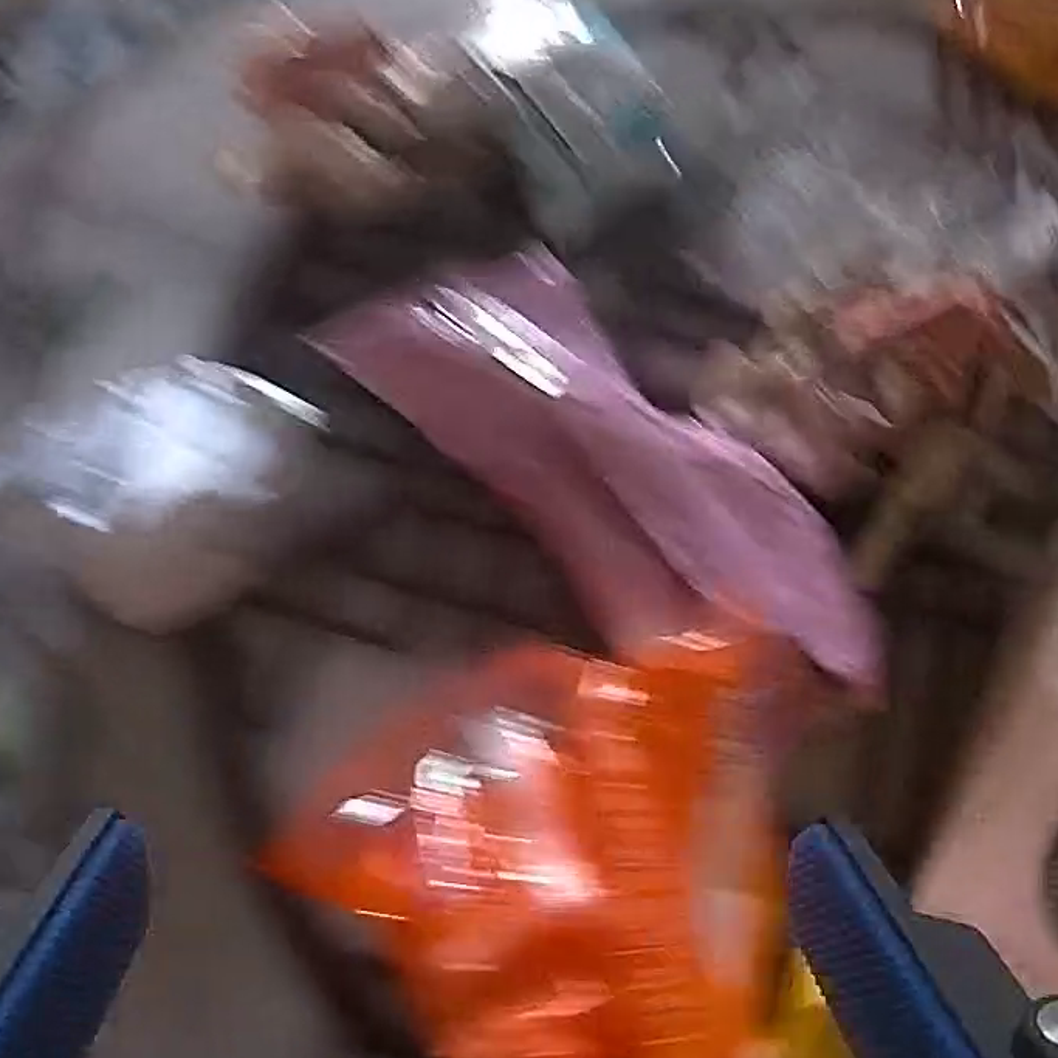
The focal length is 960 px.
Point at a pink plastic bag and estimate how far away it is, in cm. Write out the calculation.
Pixel: (660, 510)
Edges: (550, 551), (688, 417)
Apparent span = √((688 - 550)² + (551 - 417)²) = 192 px
Physical span ≈ 4.4 cm
Distance = focal length × physical span / apparent span = 960 × 4.4 / 192 = 22.0 cm
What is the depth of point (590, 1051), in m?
0.150
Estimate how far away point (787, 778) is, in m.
0.218
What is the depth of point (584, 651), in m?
0.231
